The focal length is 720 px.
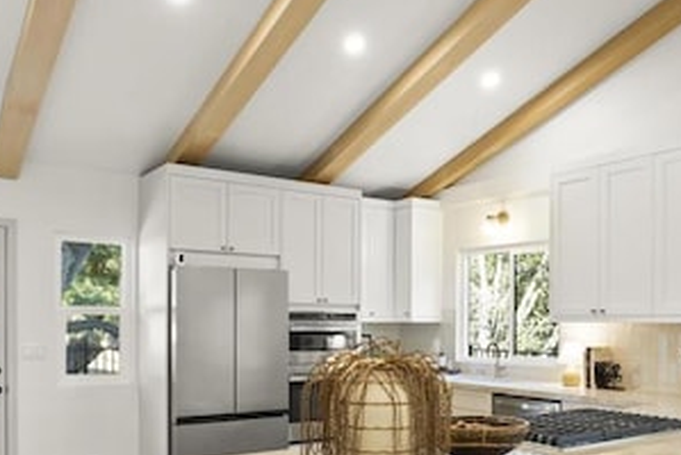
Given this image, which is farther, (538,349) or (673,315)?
(538,349)

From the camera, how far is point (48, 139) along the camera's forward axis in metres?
5.08

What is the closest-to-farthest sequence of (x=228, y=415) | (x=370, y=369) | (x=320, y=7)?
1. (x=370, y=369)
2. (x=320, y=7)
3. (x=228, y=415)

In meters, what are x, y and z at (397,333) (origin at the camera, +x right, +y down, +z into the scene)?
(0.53, 1.00, 6.65)

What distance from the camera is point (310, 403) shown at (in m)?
1.88

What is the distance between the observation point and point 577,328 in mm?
5257

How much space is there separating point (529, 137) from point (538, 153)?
0.54 ft

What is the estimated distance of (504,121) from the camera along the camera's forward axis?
5.75 meters

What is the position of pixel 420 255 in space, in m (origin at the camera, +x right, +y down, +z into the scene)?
(0.69, 0.27, 6.29)

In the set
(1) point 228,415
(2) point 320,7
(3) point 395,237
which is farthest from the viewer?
(3) point 395,237

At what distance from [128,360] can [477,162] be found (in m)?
3.25

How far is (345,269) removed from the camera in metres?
5.94

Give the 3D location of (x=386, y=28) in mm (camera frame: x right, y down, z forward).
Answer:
(274, -1184, 4585)

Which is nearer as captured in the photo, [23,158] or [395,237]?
[23,158]

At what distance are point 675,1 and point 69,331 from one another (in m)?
4.68

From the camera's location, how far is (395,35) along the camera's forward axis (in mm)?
4662

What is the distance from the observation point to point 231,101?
15.3 ft

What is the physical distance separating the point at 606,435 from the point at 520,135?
3.60 metres

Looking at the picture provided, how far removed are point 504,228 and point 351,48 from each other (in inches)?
80.3

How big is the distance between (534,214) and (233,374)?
2621 mm

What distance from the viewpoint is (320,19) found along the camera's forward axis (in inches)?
174

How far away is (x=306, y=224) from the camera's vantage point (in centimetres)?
578
